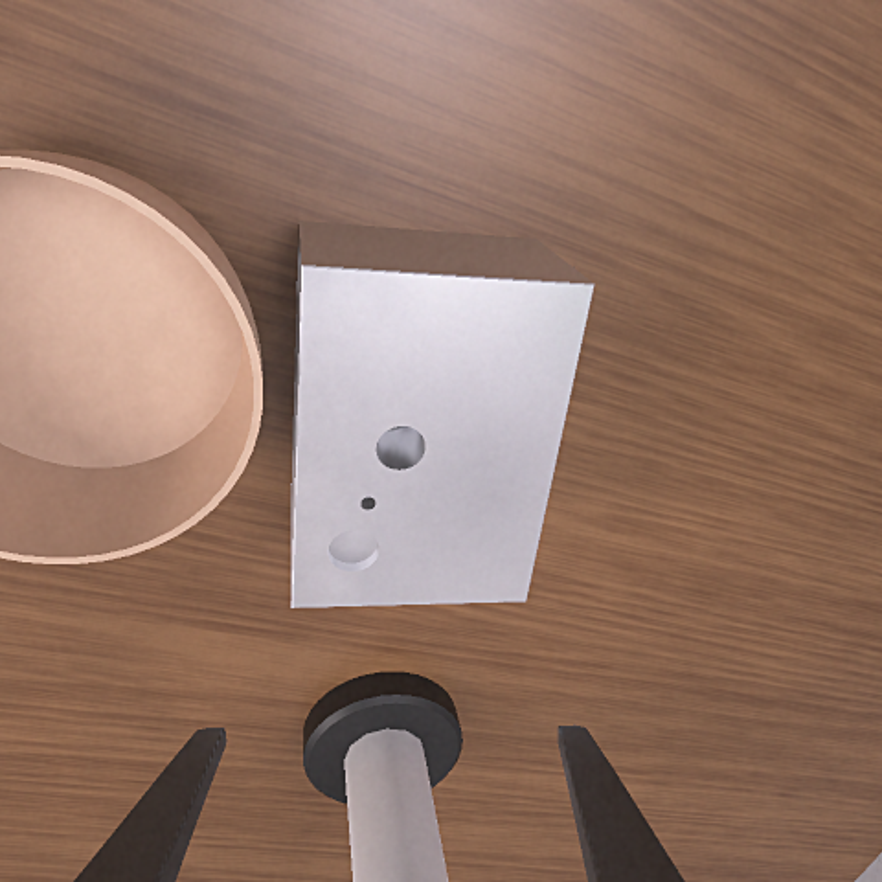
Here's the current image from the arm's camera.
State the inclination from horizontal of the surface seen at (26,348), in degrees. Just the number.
0

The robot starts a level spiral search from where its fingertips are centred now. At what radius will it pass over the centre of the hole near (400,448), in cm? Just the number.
2.1

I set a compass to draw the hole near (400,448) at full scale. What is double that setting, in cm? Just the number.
1.8

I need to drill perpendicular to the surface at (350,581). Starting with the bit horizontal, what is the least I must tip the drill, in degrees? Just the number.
90

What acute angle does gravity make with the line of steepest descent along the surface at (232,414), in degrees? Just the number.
10

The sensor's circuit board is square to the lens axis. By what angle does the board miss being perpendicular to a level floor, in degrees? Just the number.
60

